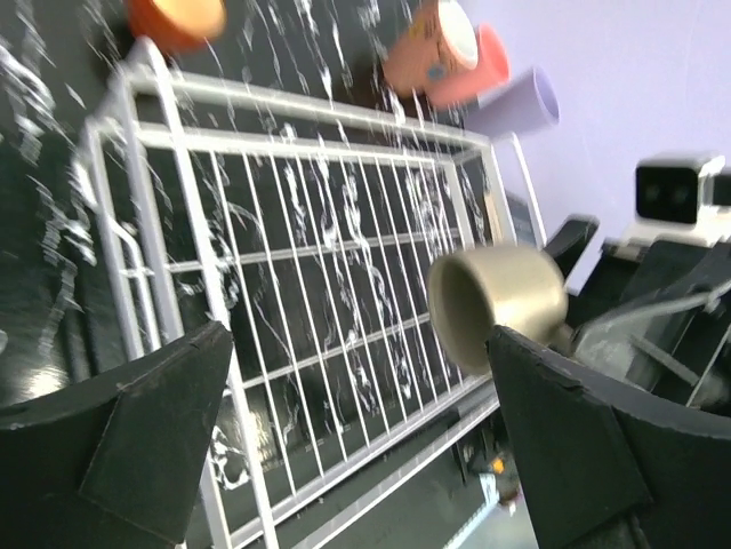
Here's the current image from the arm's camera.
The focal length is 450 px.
Find the left/right offset of the orange cup at (178, 25) relative to the tips of the gripper. I need it in inches.
Probably 5.2 in left.
Determine whether the dish rack at (402, 180) is positioned to the right of the gripper in the frame.
yes
How far is the dish rack at (402, 180) in front of your fingers, counting only the gripper's forward direction, in inches?
Close to 14.6 in.
Would moving the gripper 6 in in its pointing direction leave it still before the orange cup at (178, 25)?
yes
